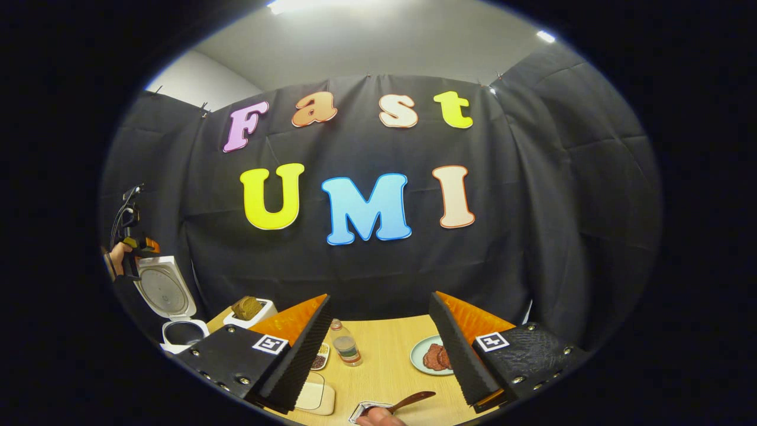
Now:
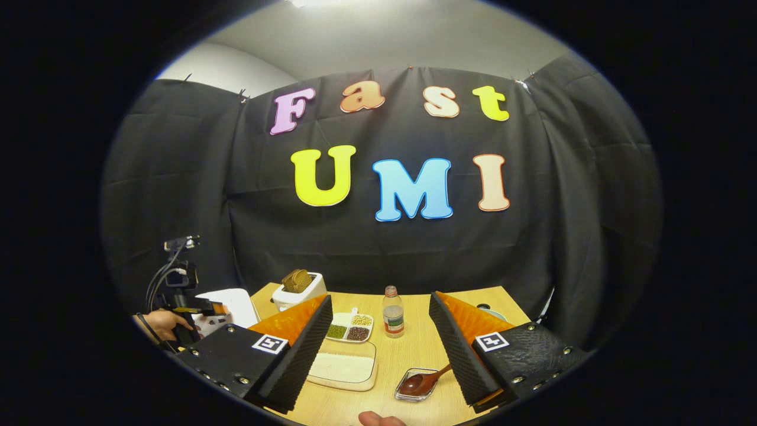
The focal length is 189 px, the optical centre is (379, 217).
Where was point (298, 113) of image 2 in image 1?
[250, 129]
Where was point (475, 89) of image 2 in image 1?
[437, 95]
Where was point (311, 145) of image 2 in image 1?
[260, 164]
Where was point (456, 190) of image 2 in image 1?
[414, 207]
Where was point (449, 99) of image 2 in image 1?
[407, 107]
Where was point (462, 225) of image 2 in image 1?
[422, 244]
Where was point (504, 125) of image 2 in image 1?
[467, 133]
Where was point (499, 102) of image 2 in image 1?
[462, 108]
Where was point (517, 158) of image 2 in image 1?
[481, 168]
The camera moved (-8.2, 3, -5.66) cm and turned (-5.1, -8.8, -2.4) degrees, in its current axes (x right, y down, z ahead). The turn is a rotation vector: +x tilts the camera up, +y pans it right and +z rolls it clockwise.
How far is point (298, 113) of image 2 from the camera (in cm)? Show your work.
Same point in image 1: (250, 129)
Lens distortion: too large to triangulate
Depth ≈ 76.0 cm
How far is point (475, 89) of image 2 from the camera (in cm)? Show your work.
Same point in image 1: (437, 95)
Lens distortion: too large to triangulate
Depth ≈ 70.3 cm
